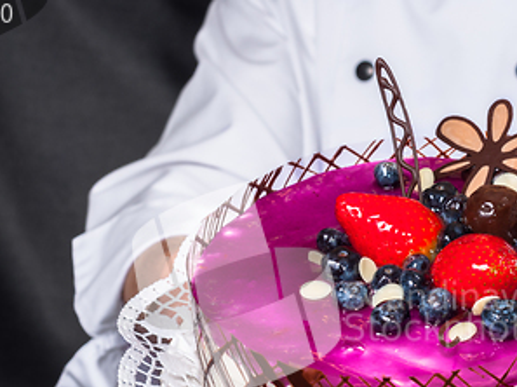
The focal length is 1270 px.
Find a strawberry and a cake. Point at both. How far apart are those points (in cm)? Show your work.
Strawberry: pixel (387, 227), depth ≈ 61.5 cm
Cake: pixel (436, 356), depth ≈ 57.3 cm
Offset across the image ≈ 6.4 cm
Depth offset = 61.5 - 57.3 = 4.2 cm
Total distance = sqrt(offset across the image^2 + depth offset^2) = sqrt(6.4^2 + 4.2^2) = 7.7 cm
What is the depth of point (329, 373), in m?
0.577
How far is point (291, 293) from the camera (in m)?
0.612
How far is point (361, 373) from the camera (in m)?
0.574
